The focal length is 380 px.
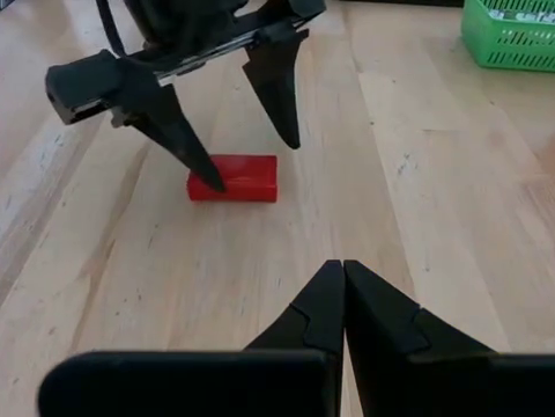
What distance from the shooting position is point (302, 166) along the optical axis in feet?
0.98

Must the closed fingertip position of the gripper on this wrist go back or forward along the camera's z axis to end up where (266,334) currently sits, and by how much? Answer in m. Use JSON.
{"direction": "back", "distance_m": 0.044}

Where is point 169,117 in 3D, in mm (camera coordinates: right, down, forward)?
(-61, -52, 221)

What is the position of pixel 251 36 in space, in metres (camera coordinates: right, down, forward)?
(-0.017, -0.113, 0.250)

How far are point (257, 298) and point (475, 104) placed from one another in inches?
11.77

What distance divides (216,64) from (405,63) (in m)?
0.21

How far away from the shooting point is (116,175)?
0.949 feet

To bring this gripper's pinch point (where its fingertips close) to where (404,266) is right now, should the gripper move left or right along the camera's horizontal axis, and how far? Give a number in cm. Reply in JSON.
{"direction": "right", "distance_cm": 6.2}

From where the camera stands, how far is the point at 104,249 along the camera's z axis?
0.802 feet

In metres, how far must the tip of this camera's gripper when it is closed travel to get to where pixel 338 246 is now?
0.14

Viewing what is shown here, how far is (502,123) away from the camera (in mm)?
343

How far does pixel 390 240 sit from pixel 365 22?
365 mm

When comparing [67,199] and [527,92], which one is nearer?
[67,199]

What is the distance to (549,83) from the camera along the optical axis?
0.40 metres

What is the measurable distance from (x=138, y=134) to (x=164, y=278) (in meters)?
0.15

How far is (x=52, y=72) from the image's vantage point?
186mm

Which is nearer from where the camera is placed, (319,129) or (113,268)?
(113,268)

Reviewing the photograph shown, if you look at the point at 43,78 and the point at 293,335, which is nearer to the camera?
the point at 293,335

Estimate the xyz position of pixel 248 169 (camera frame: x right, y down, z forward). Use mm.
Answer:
(-20, -27, 270)

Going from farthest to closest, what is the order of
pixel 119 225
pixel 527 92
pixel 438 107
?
pixel 527 92
pixel 438 107
pixel 119 225

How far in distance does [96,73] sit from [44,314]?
0.13 meters

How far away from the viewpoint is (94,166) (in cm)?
29.6

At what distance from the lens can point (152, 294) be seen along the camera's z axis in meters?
0.22

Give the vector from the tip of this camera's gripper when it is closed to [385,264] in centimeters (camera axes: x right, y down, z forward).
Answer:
(5.1, 1.7, 12.9)

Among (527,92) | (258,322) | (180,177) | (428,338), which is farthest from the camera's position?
(527,92)

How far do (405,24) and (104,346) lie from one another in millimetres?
503

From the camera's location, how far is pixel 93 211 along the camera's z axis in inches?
10.47
